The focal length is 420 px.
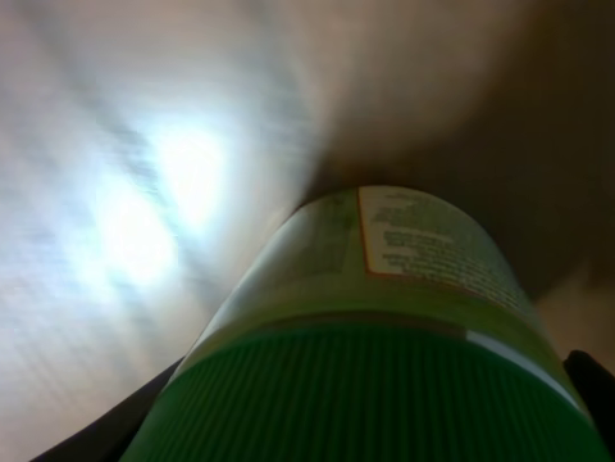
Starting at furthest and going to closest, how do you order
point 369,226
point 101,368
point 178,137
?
point 101,368 > point 178,137 > point 369,226

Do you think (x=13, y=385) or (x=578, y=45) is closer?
(x=578, y=45)

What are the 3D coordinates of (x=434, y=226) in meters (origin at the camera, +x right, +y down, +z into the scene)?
(0.028, -0.001, 0.088)

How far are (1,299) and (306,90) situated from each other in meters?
0.109

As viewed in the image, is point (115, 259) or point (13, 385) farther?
point (13, 385)

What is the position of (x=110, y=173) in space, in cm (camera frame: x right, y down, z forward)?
(-4.9, -1.4, 11.0)

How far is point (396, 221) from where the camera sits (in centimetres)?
8.6

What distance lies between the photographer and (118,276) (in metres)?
0.123

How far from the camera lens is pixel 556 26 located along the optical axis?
0.086m

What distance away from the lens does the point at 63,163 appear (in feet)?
0.361

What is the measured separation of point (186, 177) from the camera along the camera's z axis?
0.356ft

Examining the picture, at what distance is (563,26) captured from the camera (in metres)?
0.086

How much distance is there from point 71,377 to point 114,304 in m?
0.035

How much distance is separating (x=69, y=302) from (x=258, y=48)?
91mm

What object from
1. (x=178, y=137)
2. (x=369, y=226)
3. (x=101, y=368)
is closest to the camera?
(x=369, y=226)

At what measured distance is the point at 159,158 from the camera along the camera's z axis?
0.351 ft

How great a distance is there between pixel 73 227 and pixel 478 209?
0.354 feet

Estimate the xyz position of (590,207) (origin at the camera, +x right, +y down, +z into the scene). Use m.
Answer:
(0.074, -0.006, 0.102)

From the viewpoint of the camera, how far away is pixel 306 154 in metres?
0.103

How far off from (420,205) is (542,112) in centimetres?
3.7

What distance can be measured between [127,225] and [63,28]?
0.156 feet

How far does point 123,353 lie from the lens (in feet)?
0.440
